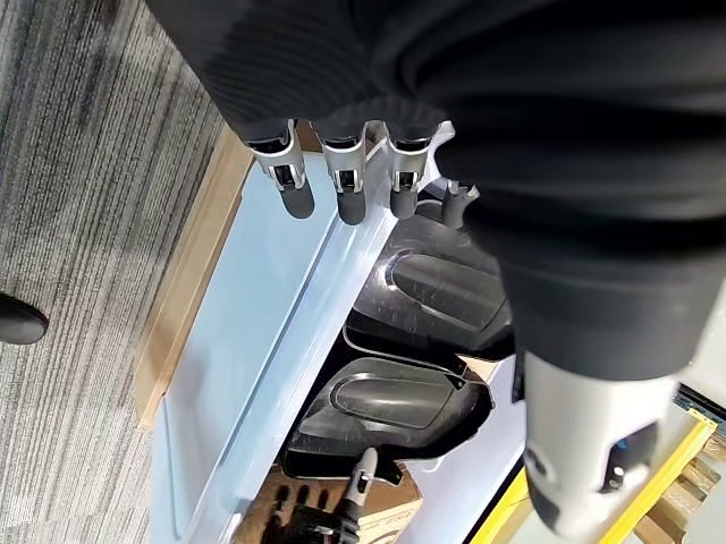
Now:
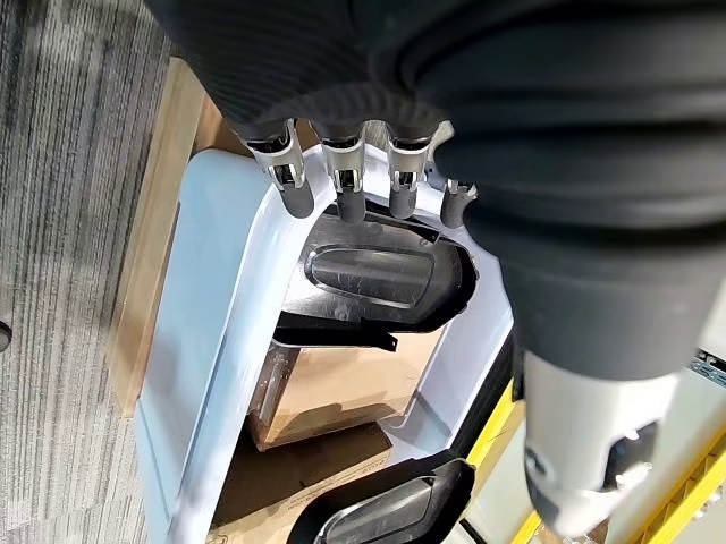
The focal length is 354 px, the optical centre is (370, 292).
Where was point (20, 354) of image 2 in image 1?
[52, 347]
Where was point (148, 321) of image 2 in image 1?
[180, 330]
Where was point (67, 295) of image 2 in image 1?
[107, 294]
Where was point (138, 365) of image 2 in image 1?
[164, 374]
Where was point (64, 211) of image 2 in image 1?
[119, 212]
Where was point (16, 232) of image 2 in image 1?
[70, 227]
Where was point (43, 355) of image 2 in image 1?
[74, 351]
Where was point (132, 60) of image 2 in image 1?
hidden
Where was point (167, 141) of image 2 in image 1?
[227, 154]
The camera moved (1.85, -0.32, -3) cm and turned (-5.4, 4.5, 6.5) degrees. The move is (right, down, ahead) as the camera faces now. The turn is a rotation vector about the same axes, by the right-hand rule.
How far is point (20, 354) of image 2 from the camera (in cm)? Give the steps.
Match in image 1: (52, 347)
Lens distortion: small
With the camera's turn undone = (52, 347) rotated by (5.4, -4.5, -6.5) degrees = (11, 356)
Parallax in x = 11 − 20 = -9 px, too small to triangulate
Depth by eye ≈ 55.8 cm
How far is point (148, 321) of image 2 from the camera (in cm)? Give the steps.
Match in image 1: (180, 330)
Lens distortion: small
With the camera's turn undone = (180, 330) rotated by (5.4, -4.5, -6.5) degrees = (148, 321)
Parallax in x = 148 − 148 = 0 px, too small to triangulate
Depth by eye ≈ 46.5 cm
